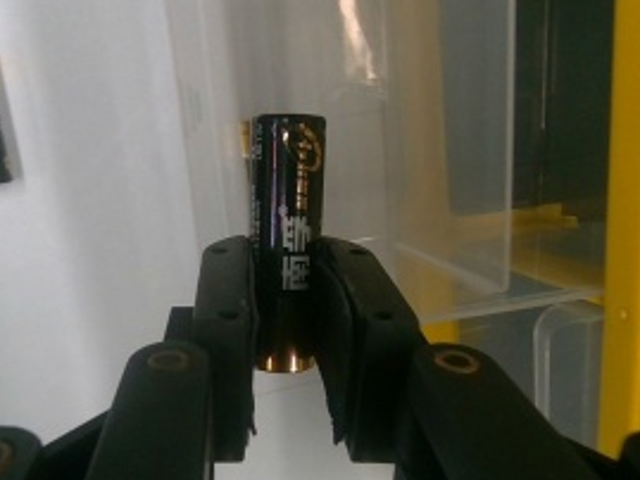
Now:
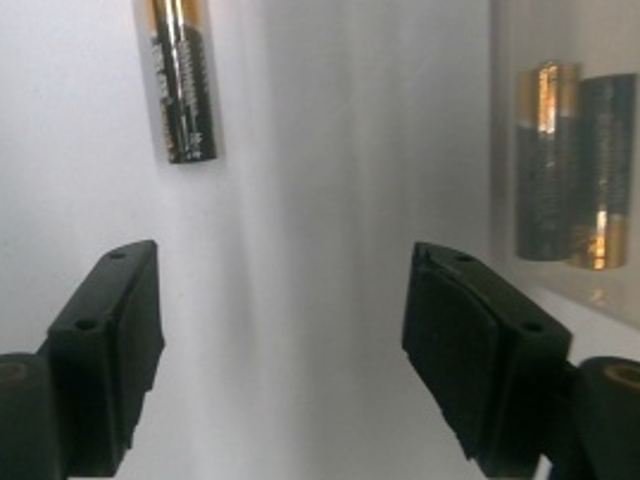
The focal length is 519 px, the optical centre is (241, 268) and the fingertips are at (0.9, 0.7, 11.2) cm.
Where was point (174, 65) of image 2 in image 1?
out of view
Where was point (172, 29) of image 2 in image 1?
out of view
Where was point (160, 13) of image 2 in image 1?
out of view
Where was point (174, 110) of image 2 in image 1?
out of view
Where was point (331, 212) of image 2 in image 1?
[111, 220]
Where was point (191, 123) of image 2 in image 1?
out of view
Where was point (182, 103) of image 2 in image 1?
out of view
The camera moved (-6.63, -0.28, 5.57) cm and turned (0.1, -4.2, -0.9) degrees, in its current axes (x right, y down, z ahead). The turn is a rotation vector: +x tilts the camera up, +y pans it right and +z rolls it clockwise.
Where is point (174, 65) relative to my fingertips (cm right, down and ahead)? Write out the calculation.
Same point in image 1: out of view, so can't triangulate
Depth by eye: about 13.7 cm
Right of the camera = (x - centre x) * depth / focal length = (174 - 241) * 13.7 / 519 = -1.8 cm
Down from the camera = (y - centre y) * depth / focal length = (65 - 268) * 13.7 / 519 = -5.4 cm
Offset = (right, down, depth) - fingertips = (-1.8, -5.4, 13.7) - (0.9, 0.7, 11.2) = (-2.7, -6.1, 2.5) cm
Between the fingers? no
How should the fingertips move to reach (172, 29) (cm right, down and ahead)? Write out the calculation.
Same point in image 1: out of view, so can't triangulate
Depth by eye: about 13.5 cm
Right of the camera = (x - centre x) * depth / focal length = (172 - 241) * 13.5 / 519 = -1.8 cm
Down from the camera = (y - centre y) * depth / focal length = (29 - 268) * 13.5 / 519 = -6.2 cm
Offset = (right, down, depth) - fingertips = (-1.8, -6.2, 13.5) - (0.9, 0.7, 11.2) = (-2.7, -6.9, 2.3) cm
Between the fingers? no
